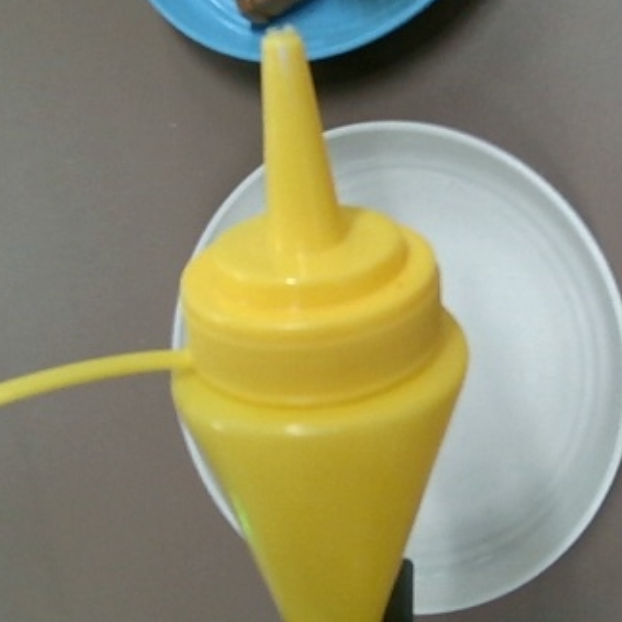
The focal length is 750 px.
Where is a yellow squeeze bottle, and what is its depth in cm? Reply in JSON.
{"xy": [315, 396], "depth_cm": 10.1}
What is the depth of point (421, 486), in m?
0.117
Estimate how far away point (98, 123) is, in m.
0.377
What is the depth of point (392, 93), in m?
0.317
